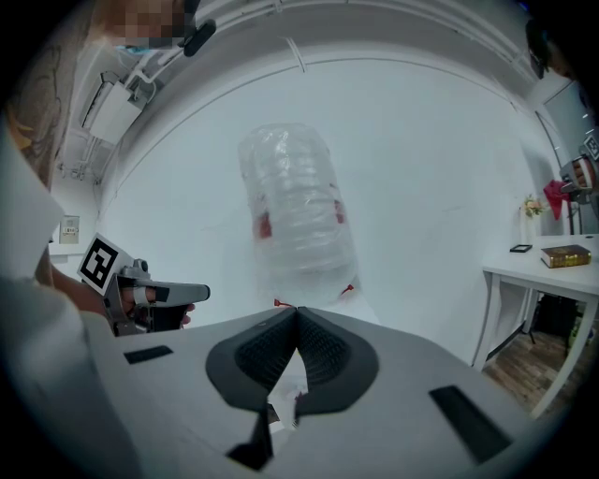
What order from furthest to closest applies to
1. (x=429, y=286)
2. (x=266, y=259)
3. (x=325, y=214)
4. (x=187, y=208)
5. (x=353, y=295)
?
1. (x=187, y=208)
2. (x=429, y=286)
3. (x=353, y=295)
4. (x=266, y=259)
5. (x=325, y=214)

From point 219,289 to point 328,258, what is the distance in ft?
1.580

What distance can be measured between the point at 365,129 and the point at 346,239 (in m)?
0.548

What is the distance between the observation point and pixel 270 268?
1.101 ft

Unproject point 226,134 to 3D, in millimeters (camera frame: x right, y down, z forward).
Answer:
(-362, -516, 560)

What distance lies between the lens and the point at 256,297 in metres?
0.495

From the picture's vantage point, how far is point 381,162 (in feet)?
1.623

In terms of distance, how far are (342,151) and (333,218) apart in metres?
0.394

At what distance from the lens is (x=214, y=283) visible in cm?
52.5

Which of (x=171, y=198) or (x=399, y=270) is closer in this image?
(x=399, y=270)

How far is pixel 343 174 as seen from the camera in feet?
1.702

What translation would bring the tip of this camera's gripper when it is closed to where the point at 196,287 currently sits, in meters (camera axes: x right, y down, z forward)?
(-0.134, 0.014, 0.054)

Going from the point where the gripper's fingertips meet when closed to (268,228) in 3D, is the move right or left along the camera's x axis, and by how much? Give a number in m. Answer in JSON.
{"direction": "left", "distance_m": 0.066}

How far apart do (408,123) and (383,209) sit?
0.488 m

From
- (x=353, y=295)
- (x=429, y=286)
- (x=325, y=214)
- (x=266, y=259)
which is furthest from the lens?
(x=429, y=286)

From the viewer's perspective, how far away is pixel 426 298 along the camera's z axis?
1.482 feet

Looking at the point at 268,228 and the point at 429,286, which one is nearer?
the point at 268,228

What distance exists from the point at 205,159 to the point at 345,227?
0.716 meters

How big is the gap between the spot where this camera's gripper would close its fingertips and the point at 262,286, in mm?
422

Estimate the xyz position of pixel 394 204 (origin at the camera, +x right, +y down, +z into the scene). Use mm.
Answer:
(368, -133, 486)

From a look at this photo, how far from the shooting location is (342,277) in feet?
1.060

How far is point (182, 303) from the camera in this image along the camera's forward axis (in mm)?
139

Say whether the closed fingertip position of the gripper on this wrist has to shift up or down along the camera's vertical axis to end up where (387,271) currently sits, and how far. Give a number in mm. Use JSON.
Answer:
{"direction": "down", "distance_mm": 75}

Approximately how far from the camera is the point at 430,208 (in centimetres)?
45.9

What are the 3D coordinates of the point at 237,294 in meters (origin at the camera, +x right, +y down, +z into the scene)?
(-0.247, 0.219, 0.507)

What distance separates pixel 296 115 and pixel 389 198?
561mm

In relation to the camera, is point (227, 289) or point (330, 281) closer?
point (330, 281)
